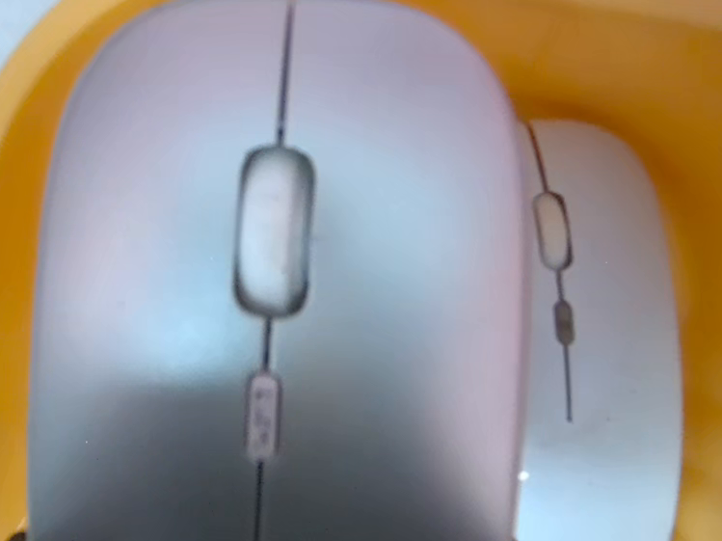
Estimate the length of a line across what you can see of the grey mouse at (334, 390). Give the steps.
Real size ≈ 5.9 cm
Edge pixels: (31, 377), (521, 398)
Size in pixels = √((521 - 31)² + (398 - 377)²) = 490 px
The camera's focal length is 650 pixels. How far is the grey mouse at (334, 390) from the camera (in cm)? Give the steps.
Depth = focal length × real size / size in pixels = 650 × 5.9 / 490 = 7.8 cm
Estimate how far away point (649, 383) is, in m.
0.147
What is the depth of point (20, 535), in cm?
9.1
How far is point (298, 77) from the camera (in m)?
0.084
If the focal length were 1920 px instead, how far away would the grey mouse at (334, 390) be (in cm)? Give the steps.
Depth = focal length × real size / size in pixels = 1920 × 5.9 / 490 = 23.1 cm
